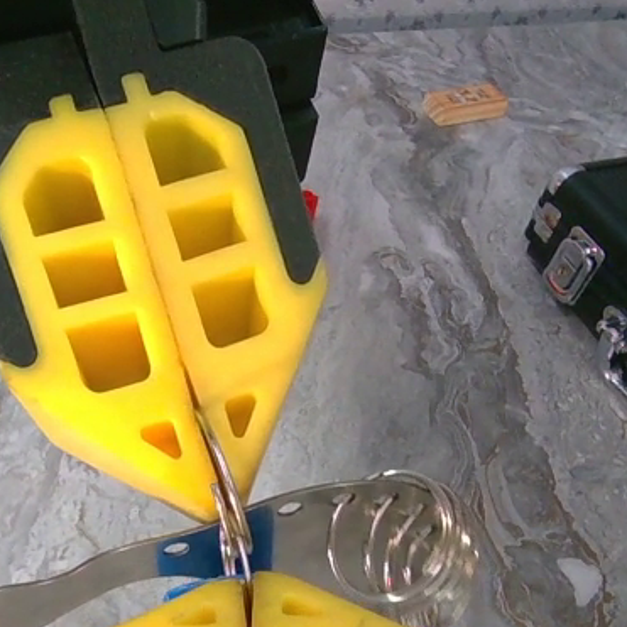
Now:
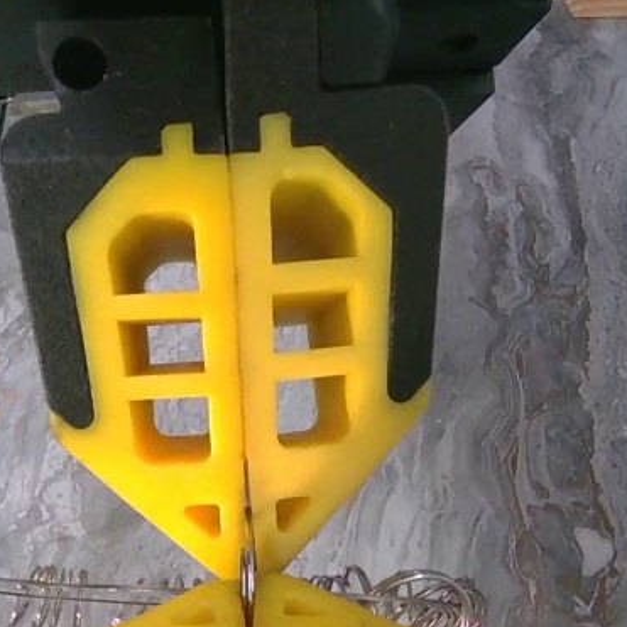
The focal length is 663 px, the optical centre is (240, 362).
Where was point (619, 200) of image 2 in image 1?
[517, 260]
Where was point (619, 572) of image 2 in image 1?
[613, 595]
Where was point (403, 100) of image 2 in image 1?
moved
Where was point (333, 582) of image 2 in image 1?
out of view
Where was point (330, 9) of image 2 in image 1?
moved
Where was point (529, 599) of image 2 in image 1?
out of view
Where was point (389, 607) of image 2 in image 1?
out of view
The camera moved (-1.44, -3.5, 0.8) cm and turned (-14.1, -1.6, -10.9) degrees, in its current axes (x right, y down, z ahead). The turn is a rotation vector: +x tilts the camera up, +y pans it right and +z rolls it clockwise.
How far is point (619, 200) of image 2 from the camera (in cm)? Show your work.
Match in image 1: (517, 260)
Lens distortion: small
Without the rotation = (517, 260) rotated by (14.1, 1.6, 10.9) degrees = (589, 144)
Parallax in y = 144 - 200 = -56 px
Pixels from centre = 144 - 362 = -218 px
Depth = (focal length × move down - pixels from centre × move ahead) / parallax = (663 × (-3.5) - (-218) × 0.8) / (-56) = (-2320.5 - (-174.4)) / (-56) = -2146.1 / (-56) = 38.3 cm
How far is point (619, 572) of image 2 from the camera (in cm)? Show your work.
Match in image 1: (613, 595)
Lens distortion: small
Without the rotation = (613, 595) rotated by (14.1, 1.6, 10.9) degrees = (579, 489)
Parallax in y = 489 - 572 = -83 px
Pixels from centre = 489 - 362 = 127 px
Depth = (focal length × move down - pixels from centre × move ahead) / parallax = (663 × (-3.5) - 127 × 0.8) / (-83) = (-2320.5 - 101.6) / (-83) = -2422.1 / (-83) = 29.2 cm
